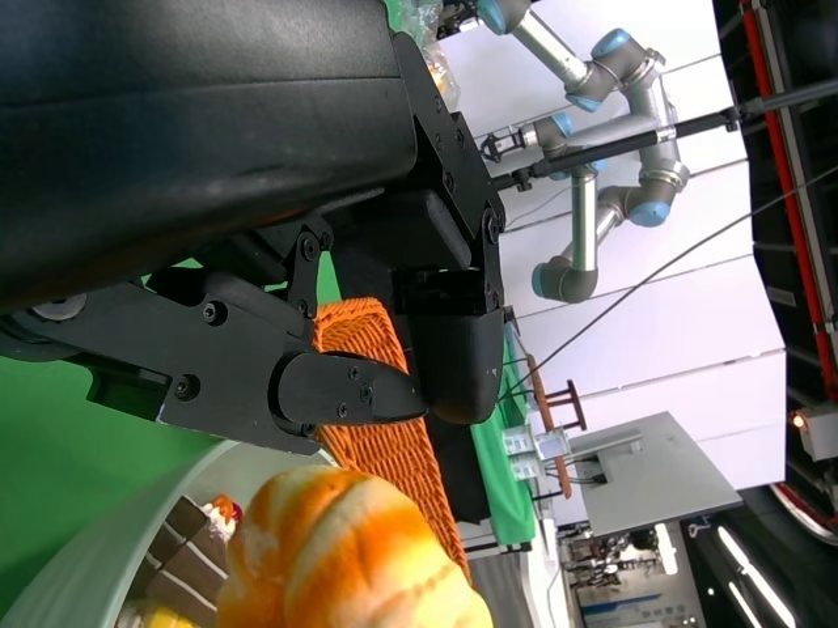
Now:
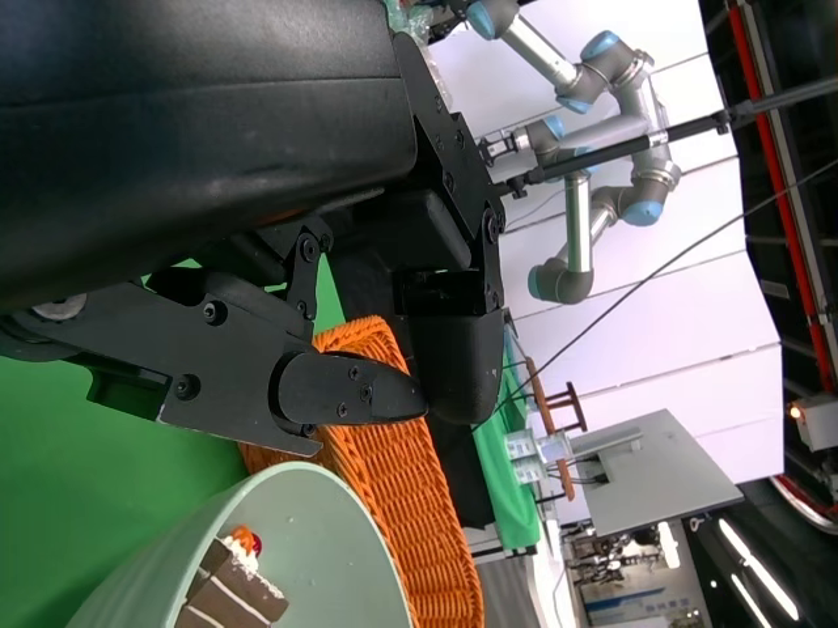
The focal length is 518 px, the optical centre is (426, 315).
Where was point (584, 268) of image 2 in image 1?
[589, 267]
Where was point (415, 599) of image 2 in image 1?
hidden
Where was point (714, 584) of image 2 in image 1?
[711, 591]
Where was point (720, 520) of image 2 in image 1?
[719, 527]
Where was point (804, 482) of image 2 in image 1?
[805, 491]
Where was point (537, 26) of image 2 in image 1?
[548, 22]
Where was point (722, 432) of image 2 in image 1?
[723, 437]
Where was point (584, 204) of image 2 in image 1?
[590, 203]
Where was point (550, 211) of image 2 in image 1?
[556, 210]
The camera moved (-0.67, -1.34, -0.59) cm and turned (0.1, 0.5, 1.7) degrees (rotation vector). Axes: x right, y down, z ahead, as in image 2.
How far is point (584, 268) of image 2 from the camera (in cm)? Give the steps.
Match in image 1: (589, 267)
Lens distortion: small
Without the rotation = (589, 267) rotated by (-0.1, -0.5, -1.7) degrees = (583, 263)
Disparity in y = 263 - 268 = -5 px, too small to triangulate
Estimated depth: about 149.6 cm
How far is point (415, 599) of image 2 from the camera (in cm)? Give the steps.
Match in image 1: hidden, so can't triangulate
Estimated depth: about 44.8 cm
